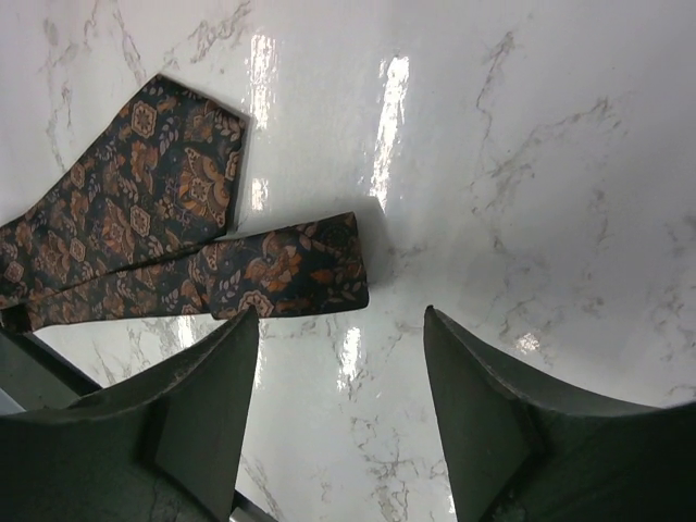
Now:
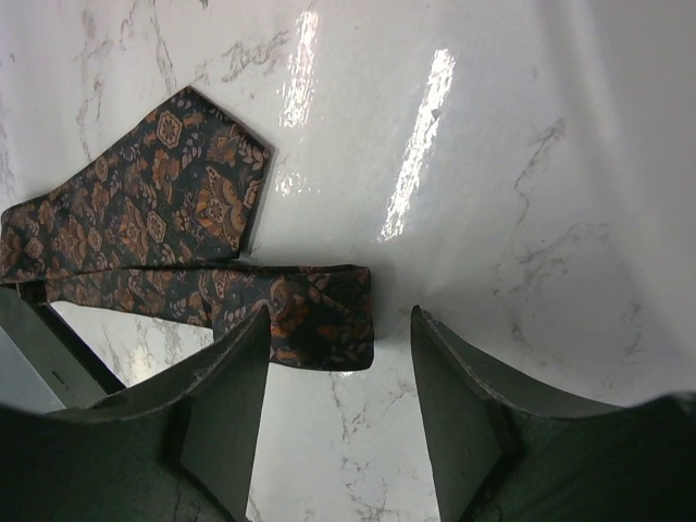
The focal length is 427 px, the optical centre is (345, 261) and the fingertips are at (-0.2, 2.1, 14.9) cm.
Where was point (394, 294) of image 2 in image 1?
[380, 236]
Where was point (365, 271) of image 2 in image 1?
[351, 214]
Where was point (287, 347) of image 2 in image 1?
[285, 298]
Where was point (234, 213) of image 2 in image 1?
[217, 188]
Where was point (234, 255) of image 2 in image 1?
[221, 232]
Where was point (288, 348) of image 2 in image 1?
[286, 299]
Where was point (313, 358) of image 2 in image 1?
[311, 304]
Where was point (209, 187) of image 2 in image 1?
[189, 168]
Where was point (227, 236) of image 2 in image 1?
[213, 213]
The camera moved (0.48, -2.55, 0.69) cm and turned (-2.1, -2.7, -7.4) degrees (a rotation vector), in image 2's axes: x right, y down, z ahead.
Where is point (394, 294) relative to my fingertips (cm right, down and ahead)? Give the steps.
In image 1: (380, 236)
Lens distortion: small
Corrected for the turn = (380, 236) rotated by (2.1, 2.7, 7.4) degrees = (404, 226)
Disparity in y = 226 − 294 = -68 px
Pixels from centre = 226 − 261 = -35 px
Depth = (focal length × move down − pixels from centre × move ahead) / disparity = (427 × (-2.55) − (-35) × 0.69) / (-68) = (-1088.85 − (-24.15)) / (-68) = -1064.7 / (-68) = 15.7 cm
Right of the camera = (x − centre x) × depth / focal length = (394 − 345) × 15.7 / 427 = 1.8 cm
Down from the camera = (y − centre y) × depth / focal length = (294 − 261) × 15.7 / 427 = 1.2 cm
Offset = (right, down, depth) − fingertips = (1.8, 1.2, 15.7) − (-0.2, 2.1, 14.9) = (2.0, -0.9, 0.8) cm
Is that point where the fingertips would close? maybe
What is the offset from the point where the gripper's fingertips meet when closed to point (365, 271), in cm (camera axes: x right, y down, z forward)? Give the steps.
In image 1: (351, 214)
Lens distortion: small
Corrected for the turn = (351, 214) rotated by (2.1, 2.7, 7.4) degrees = (378, 200)
Disparity in y = 200 − 271 = -71 px
Pixels from centre = 200 − 261 = -61 px
Depth = (focal length × move down − pixels from centre × move ahead) / disparity = (427 × (-2.55) − (-61) × 0.69) / (-71) = (-1088.85 − (-42.09)) / (-71) = -1046.76 / (-71) = 14.7 cm
Right of the camera = (x − centre x) × depth / focal length = (365 − 345) × 14.7 / 427 = 0.7 cm
Down from the camera = (y − centre y) × depth / focal length = (271 − 261) × 14.7 / 427 = 0.3 cm
Offset = (right, down, depth) − fingertips = (0.7, 0.3, 14.7) − (-0.2, 2.1, 14.9) = (0.9, -1.8, -0.2) cm
Is that point where the fingertips would close? maybe
